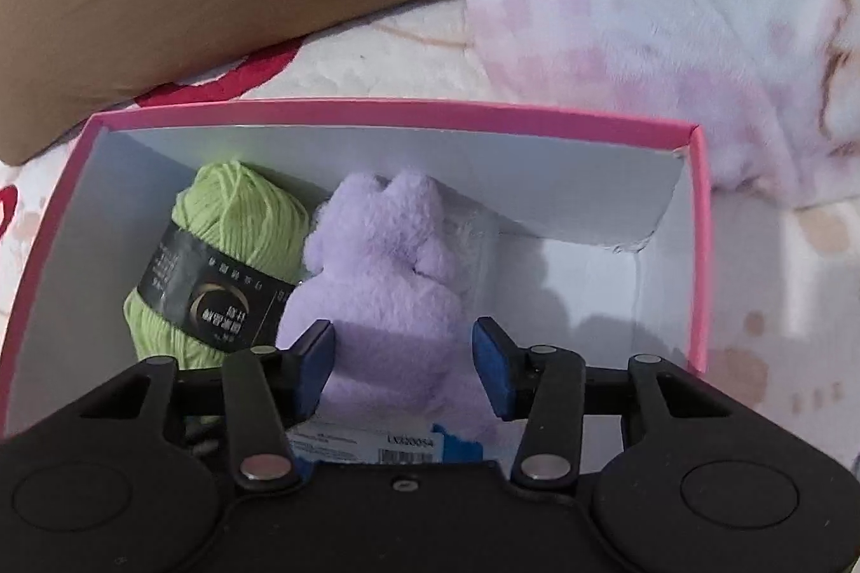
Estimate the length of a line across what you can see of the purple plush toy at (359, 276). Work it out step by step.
Actual size ≈ 9.4 cm
Edges: (336, 189), (397, 418)
Apparent size = sqrt((397 - 336)^2 + (418 - 189)^2) = 237 px
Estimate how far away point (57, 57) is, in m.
0.30
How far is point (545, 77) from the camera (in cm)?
18.2
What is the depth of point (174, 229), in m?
0.20
